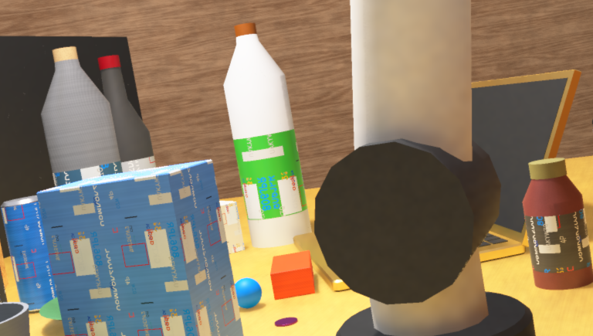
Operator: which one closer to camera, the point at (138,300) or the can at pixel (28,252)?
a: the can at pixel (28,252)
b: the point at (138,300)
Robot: b
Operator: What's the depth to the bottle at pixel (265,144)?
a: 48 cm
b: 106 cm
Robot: b
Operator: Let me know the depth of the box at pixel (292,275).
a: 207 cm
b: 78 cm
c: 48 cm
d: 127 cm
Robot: b
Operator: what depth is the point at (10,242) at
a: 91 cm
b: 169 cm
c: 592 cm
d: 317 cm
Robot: a
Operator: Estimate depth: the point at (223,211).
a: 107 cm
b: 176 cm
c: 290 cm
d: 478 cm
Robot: a
